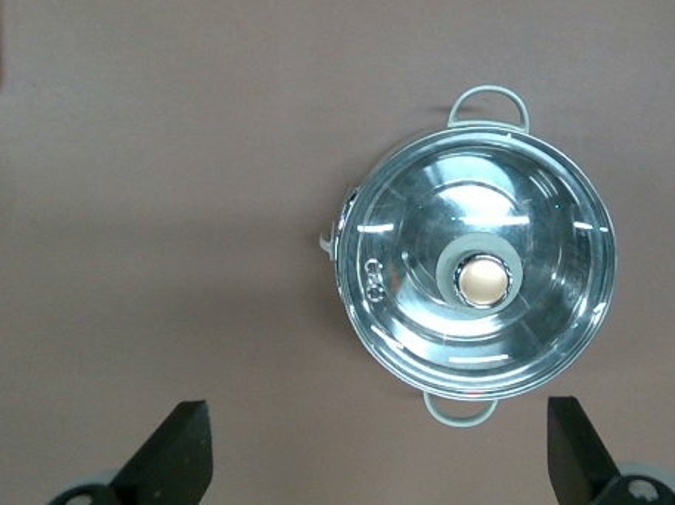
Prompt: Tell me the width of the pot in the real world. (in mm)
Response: 241 millimeters

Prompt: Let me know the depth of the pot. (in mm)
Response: 457 millimeters

